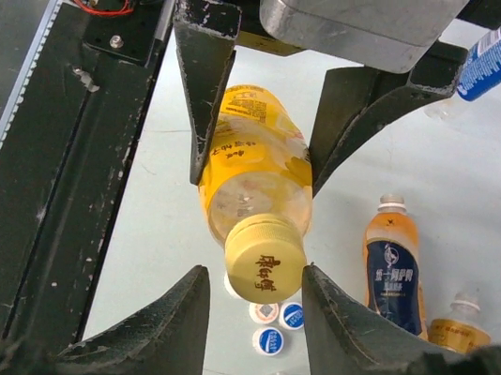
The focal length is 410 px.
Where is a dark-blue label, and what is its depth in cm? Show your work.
Position in the image: (391, 266)
Edges: (369, 289), (417, 286)
Span in the image = √((417 − 369)² + (289 − 286)²) = 48 px
Physical span ≈ 5.0 cm
Depth = focal length × physical span / span in the image = 410 × 5.0 / 48 = 42.7 cm
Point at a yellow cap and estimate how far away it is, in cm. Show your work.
Position in the image: (265, 252)
Edges: (256, 215), (274, 302)
Span in the image = √((274 − 256)² + (302 − 215)²) = 89 px
Physical span ≈ 3.4 cm
Depth = focal length × physical span / span in the image = 410 × 3.4 / 89 = 15.7 cm
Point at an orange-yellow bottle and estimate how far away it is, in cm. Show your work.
Position in the image: (391, 232)
Edges: (367, 270), (417, 266)
Span in the image = √((417 − 367)² + (270 − 266)²) = 50 px
Physical span ≈ 5.2 cm
Depth = focal length × physical span / span in the image = 410 × 5.2 / 50 = 42.6 cm
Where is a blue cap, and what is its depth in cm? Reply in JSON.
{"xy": [292, 318], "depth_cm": 42.9}
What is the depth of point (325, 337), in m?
0.09
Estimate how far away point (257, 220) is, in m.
0.15
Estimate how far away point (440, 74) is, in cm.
14.8
